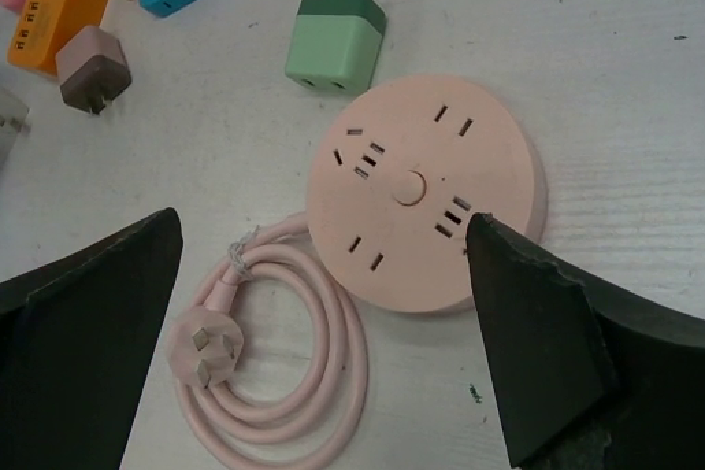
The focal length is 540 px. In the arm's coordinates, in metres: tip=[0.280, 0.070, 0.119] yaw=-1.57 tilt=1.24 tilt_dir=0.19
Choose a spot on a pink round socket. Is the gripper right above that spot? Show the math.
Pink round socket: pixel (427, 191)
Going straight down, the gripper lands at: (419, 258)
Offset right in the image ~ 0.005 m
Offset up in the image ~ 0.027 m
Image right, in the arm's axes = (cos(yaw), sin(yaw)) = (cos(-1.57), sin(-1.57)) = (0.001, -1.000)
Image up, in the arm's axes = (-sin(yaw), cos(yaw)) = (1.000, 0.001)
Move = offset right * image right + offset up * image up = 0.005 * (0.001, -1.000) + 0.027 * (1.000, 0.001) = (0.027, -0.005) m
Goal = tip + move = (0.280, 0.070) + (0.027, -0.005) = (0.307, 0.065) m
Length of the move = sqrt(0.027**2 + (-0.005)**2) = 0.027 m
Lined up (within 0.02 m)? 0.027 >= 0.02, so no
